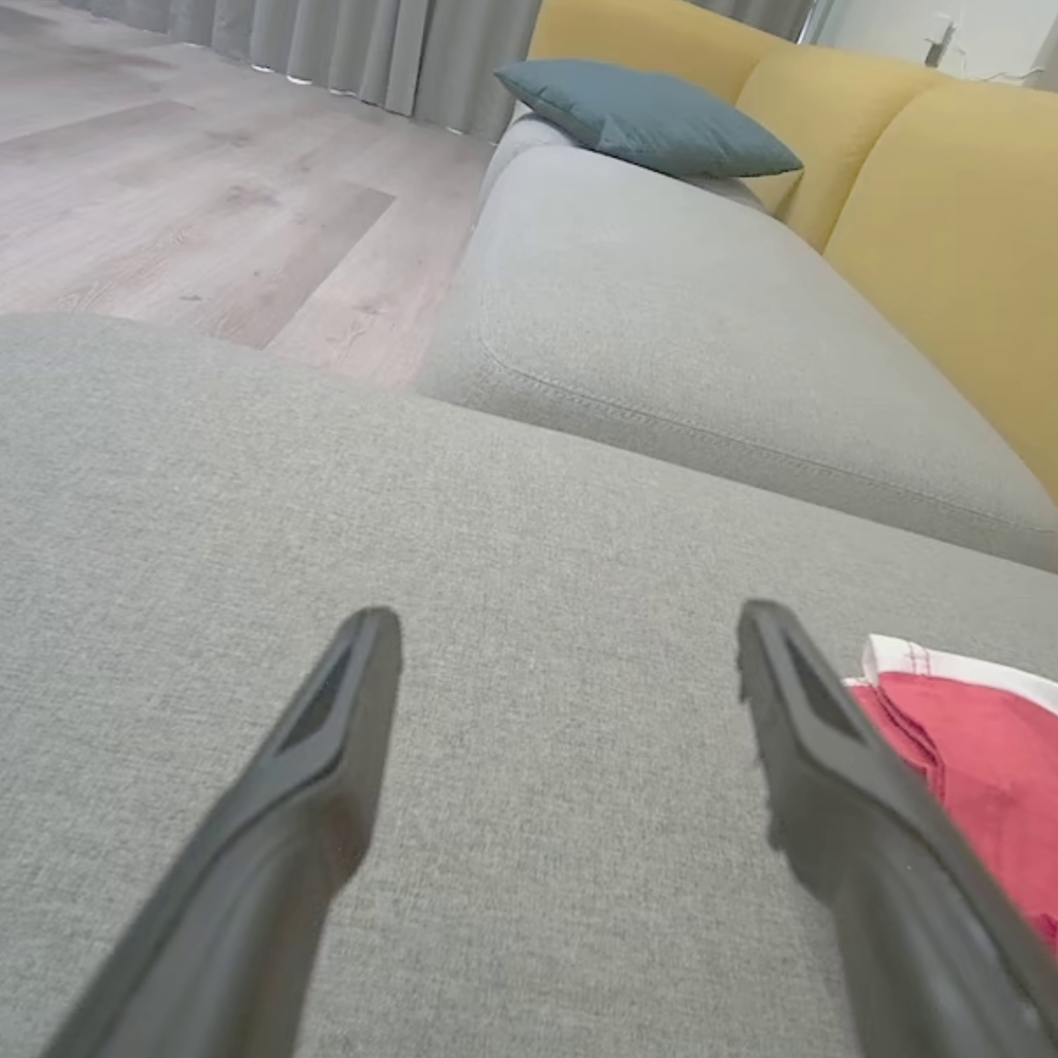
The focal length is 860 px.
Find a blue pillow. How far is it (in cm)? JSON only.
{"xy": [629, 113], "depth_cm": 158.4}
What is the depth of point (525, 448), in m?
0.439
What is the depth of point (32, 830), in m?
0.195
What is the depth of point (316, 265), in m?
1.667
